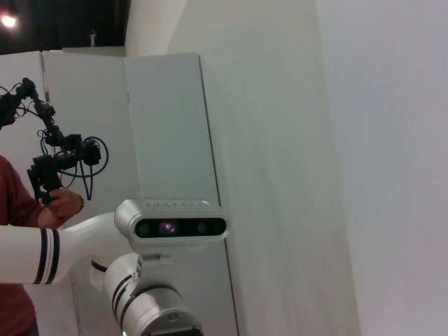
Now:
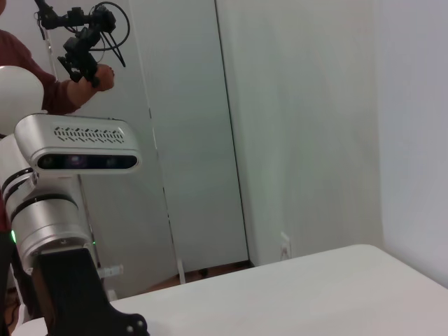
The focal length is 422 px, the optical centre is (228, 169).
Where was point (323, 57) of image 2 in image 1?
[303, 177]
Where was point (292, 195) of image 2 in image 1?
[284, 306]
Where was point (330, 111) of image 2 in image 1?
[313, 225]
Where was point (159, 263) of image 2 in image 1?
out of view
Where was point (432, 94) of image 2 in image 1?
[387, 217]
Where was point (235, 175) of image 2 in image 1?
[229, 286]
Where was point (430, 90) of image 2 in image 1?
[385, 214]
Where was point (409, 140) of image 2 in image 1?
[375, 255]
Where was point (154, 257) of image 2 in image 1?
out of view
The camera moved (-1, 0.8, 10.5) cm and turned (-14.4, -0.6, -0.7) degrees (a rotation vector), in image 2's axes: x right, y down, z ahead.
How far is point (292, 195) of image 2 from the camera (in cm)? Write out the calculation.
In image 1: (284, 306)
Lens distortion: small
With the camera's turn undone = (284, 306) rotated by (14.4, 0.6, 0.7) degrees = (285, 196)
Disparity in x = 285 - 292 = -7 px, too small to triangulate
Estimated depth ≈ 144.5 cm
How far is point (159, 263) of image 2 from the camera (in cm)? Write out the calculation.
In image 1: out of view, so can't triangulate
Estimated depth ≈ 204.4 cm
